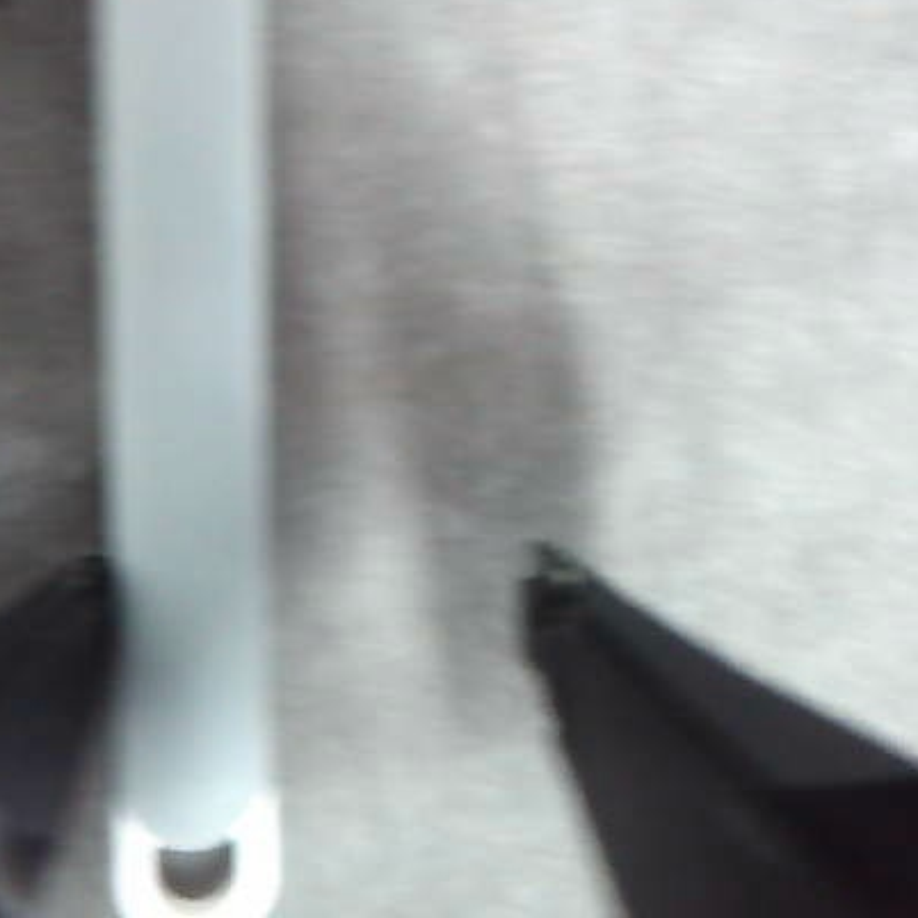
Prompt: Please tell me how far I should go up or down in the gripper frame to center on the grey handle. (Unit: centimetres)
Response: 3.3 cm up.

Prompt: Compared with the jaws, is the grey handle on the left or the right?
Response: Left.

